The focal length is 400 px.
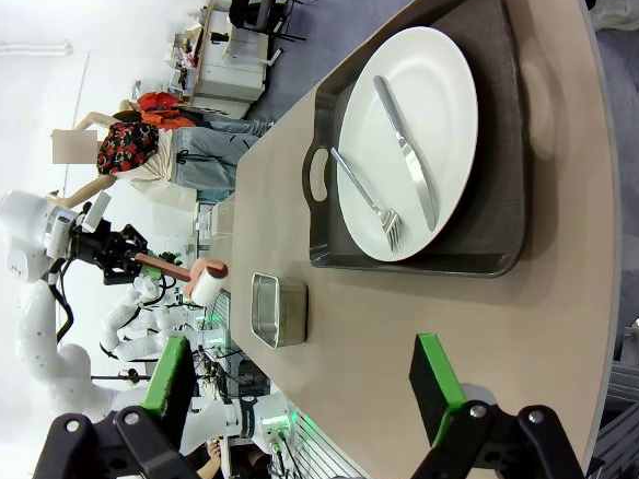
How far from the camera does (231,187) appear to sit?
197.9 cm

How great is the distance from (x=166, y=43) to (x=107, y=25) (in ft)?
2.575

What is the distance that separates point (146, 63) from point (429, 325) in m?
4.756

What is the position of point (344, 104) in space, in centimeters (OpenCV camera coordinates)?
(3.7, -20.2, 57.0)

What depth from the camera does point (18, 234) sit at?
57.0 cm

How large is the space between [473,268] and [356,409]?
294 millimetres

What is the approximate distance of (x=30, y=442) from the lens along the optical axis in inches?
142.97

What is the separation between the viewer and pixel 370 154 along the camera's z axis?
484mm

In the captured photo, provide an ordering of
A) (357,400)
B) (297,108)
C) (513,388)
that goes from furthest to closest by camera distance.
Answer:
1. (297,108)
2. (357,400)
3. (513,388)

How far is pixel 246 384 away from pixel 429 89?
7.007 feet

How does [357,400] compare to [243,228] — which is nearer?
[357,400]

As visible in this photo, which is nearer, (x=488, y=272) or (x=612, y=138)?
(x=612, y=138)

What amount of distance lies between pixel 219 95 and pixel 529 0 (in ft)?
13.775

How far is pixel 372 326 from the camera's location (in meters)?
0.482

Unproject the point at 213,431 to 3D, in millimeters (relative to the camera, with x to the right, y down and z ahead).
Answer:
(-296, 543, 1004)

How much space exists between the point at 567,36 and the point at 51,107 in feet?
16.184

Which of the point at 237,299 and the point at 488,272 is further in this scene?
the point at 237,299

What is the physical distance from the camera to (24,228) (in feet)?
1.880

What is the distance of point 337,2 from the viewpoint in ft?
8.541

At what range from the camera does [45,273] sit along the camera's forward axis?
64.6cm

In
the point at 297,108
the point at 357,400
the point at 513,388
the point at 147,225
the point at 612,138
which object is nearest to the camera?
the point at 612,138

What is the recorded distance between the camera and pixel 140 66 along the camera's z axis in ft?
13.195

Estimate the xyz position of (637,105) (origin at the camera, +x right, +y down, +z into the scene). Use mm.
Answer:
(916, -383, 828)
